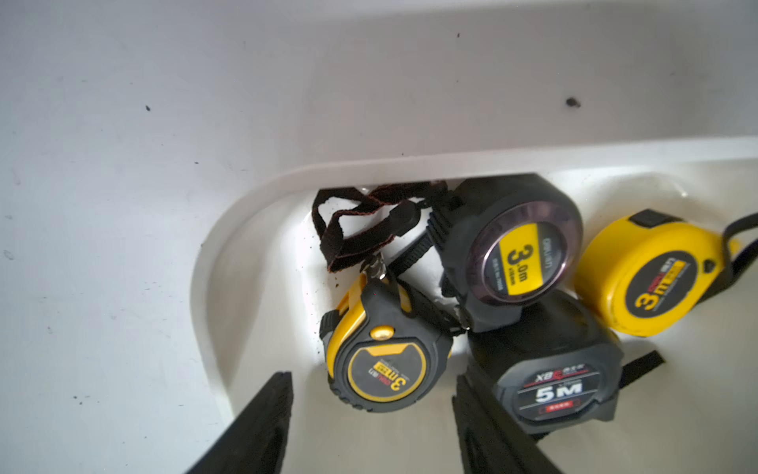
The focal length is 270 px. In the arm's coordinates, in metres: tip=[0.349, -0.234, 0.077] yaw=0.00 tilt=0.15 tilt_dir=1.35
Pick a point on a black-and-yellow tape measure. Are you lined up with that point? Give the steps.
Black-and-yellow tape measure: pixel (385, 334)
Spot straight below the gripper: (373, 331)
Offset right in the picture ≈ 0.006 m
Offset up in the picture ≈ -0.002 m
Picture right, in the arm's axes = (cos(yaw), sin(yaw)) = (cos(0.00), sin(0.00)) = (1.000, 0.000)
Picture up, in the arm's axes = (-sin(yaw), cos(yaw)) = (0.000, 1.000)
Move = offset right × picture right + offset up × picture up = 0.006 × (1.000, 0.000) + (-0.002) × (0.000, 1.000) = (0.006, -0.002) m
New position = tip + move = (0.349, -0.234) + (0.006, -0.002) = (0.355, -0.236) m
Distance to move = √(0.006² + (-0.002)²) = 0.006 m
Lined up (within 0.02 m)? 0.006 < 0.02, so yes
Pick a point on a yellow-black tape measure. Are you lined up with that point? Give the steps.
Yellow-black tape measure: pixel (656, 264)
Spot straight below the gripper: (373, 331)
Offset right in the picture ≈ 0.128 m
Offset up in the picture ≈ 0.026 m
Picture right, in the arm's axes = (cos(yaw), sin(yaw)) = (cos(0.00), sin(0.00)) = (1.000, 0.000)
Picture up, in the arm's axes = (-sin(yaw), cos(yaw)) = (0.000, 1.000)
Move = offset right × picture right + offset up × picture up = 0.128 × (1.000, 0.000) + 0.026 × (0.000, 1.000) = (0.128, 0.026) m
New position = tip + move = (0.349, -0.234) + (0.128, 0.026) = (0.477, -0.208) m
Distance to move = √(0.128² + 0.026²) = 0.131 m
Lined up (within 0.02 m)? 0.131 ≥ 0.02, so no
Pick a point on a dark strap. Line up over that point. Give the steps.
Dark strap: pixel (346, 252)
Spot straight below the gripper: (373, 331)
Offset right in the picture ≈ -0.012 m
Offset up in the picture ≈ 0.032 m
Picture right, in the arm's axes = (cos(yaw), sin(yaw)) = (cos(0.00), sin(0.00)) = (1.000, 0.000)
Picture up, in the arm's axes = (-sin(yaw), cos(yaw)) = (0.000, 1.000)
Move = offset right × picture right + offset up × picture up = -0.012 × (1.000, 0.000) + 0.032 × (0.000, 1.000) = (-0.012, 0.032) m
New position = tip + move = (0.349, -0.234) + (-0.012, 0.032) = (0.337, -0.202) m
Distance to move = √((-0.012)² + 0.032²) = 0.034 m
Lined up already (within 0.02 m)? 0.034 ≥ 0.02, so no
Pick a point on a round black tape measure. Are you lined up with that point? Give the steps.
Round black tape measure: pixel (506, 224)
Spot straight below the gripper: (373, 331)
Offset right in the picture ≈ 0.051 m
Offset up in the picture ≈ 0.049 m
Picture right, in the arm's axes = (cos(yaw), sin(yaw)) = (cos(0.00), sin(0.00)) = (1.000, 0.000)
Picture up, in the arm's axes = (-sin(yaw), cos(yaw)) = (0.000, 1.000)
Move = offset right × picture right + offset up × picture up = 0.051 × (1.000, 0.000) + 0.049 × (0.000, 1.000) = (0.051, 0.049) m
New position = tip + move = (0.349, -0.234) + (0.051, 0.049) = (0.400, -0.185) m
Distance to move = √(0.051² + 0.049²) = 0.071 m
Lined up (within 0.02 m)? 0.071 ≥ 0.02, so no
